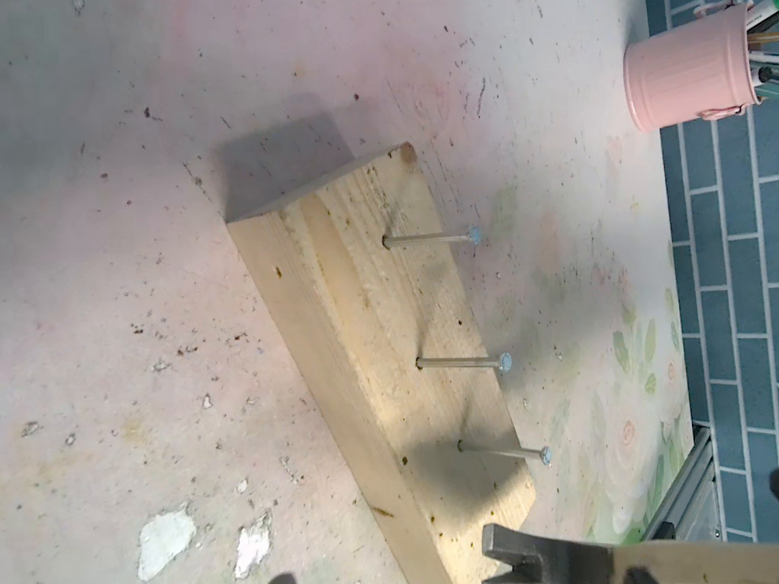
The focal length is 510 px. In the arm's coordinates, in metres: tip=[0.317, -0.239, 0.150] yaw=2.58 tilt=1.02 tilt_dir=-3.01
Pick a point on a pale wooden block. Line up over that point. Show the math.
Pale wooden block: pixel (378, 368)
Going straight down, the gripper lands at: (152, 473)
Offset right in the image ≈ 0.067 m
Offset up in the image ≈ 0.033 m
Image right, in the arm's axes = (cos(yaw), sin(yaw)) = (cos(2.58), sin(2.58)) = (-0.846, 0.533)
Image up, in the arm's axes = (-sin(yaw), cos(yaw)) = (-0.533, -0.846)
Move = offset right × image right + offset up × image up = 0.067 × (-0.846, 0.533) + 0.033 × (-0.533, -0.846) = (-0.074, 0.008) m
Goal = tip + move = (0.317, -0.239) + (-0.074, 0.008) = (0.243, -0.231) m
Distance to move = √((-0.074)² + 0.008²) = 0.074 m
Lined up before moving (within 0.02 m)? 0.074 ≥ 0.02, so no
